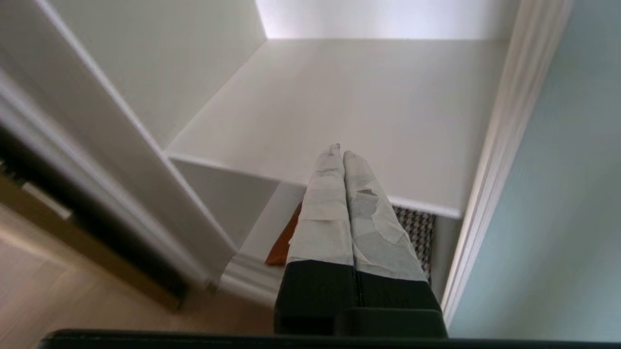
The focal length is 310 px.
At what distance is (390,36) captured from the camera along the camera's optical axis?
77.3 centimetres

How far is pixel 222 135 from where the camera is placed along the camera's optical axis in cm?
66.9

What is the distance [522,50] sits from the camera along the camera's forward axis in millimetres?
185

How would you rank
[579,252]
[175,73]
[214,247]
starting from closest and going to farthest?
[579,252]
[175,73]
[214,247]

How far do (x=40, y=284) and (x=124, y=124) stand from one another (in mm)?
1014

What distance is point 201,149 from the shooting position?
0.658 metres

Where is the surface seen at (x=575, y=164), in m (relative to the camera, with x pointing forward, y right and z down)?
(0.228, 0.195, -0.008)

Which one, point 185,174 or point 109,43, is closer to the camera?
point 109,43

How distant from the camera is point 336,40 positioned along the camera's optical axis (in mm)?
847

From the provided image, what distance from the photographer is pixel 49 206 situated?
625 mm

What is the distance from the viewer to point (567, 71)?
186mm

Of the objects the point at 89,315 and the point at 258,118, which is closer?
the point at 258,118

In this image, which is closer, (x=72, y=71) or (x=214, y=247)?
(x=72, y=71)

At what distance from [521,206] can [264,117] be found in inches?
20.53

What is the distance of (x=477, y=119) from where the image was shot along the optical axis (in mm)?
560

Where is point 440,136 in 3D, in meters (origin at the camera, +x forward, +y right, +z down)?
(0.550, 0.227, -0.068)

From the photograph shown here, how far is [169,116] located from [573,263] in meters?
0.707

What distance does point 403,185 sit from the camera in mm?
495

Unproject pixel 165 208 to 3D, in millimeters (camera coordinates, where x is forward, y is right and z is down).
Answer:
(735, -346, 79)

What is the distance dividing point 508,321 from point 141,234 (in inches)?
31.90

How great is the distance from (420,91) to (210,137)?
45.1 centimetres

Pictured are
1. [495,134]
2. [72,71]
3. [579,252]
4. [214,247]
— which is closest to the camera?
[495,134]

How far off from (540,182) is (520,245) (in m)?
0.100
